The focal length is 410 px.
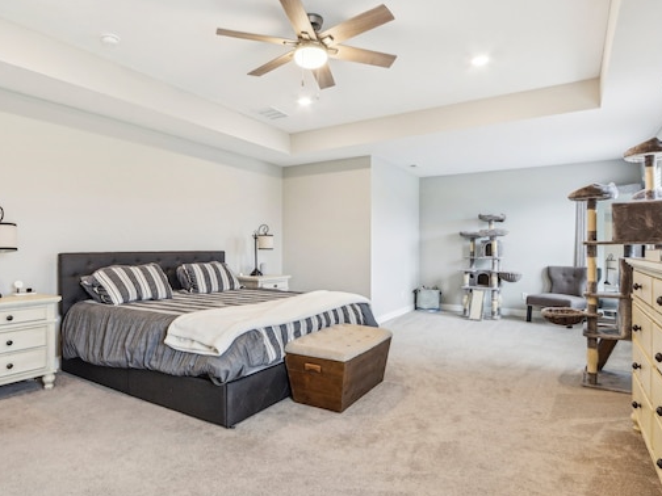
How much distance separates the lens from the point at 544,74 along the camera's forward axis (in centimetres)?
381

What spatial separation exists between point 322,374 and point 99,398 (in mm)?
1714

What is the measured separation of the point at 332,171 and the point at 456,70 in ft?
8.98

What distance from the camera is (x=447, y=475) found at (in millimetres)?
2092

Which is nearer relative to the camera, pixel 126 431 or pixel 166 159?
pixel 126 431

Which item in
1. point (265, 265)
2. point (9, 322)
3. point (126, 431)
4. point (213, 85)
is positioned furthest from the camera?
point (265, 265)

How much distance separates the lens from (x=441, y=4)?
9.04 feet

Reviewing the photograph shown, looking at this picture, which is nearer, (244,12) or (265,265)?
(244,12)

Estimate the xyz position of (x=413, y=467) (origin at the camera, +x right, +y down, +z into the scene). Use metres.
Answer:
(0.42, 1.14, 2.15)

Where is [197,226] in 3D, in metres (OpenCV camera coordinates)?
(-1.69, -0.27, 5.18)

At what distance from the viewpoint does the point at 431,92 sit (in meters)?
4.28

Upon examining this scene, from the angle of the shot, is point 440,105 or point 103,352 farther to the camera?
point 440,105

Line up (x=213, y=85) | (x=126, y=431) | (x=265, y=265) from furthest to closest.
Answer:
(x=265, y=265), (x=213, y=85), (x=126, y=431)

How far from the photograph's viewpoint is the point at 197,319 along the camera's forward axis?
2.78 m

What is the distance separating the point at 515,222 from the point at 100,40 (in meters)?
6.22

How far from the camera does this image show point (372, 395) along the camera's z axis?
3173mm

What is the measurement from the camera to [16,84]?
10.8 feet

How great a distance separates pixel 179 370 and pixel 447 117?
12.4ft

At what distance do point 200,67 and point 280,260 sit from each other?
3.47m

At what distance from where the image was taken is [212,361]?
2551 millimetres

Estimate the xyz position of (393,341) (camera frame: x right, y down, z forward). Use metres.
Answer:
(0.75, 1.13, 5.00)

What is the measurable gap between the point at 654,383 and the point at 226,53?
3.58 metres

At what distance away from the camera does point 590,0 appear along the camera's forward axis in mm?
2688
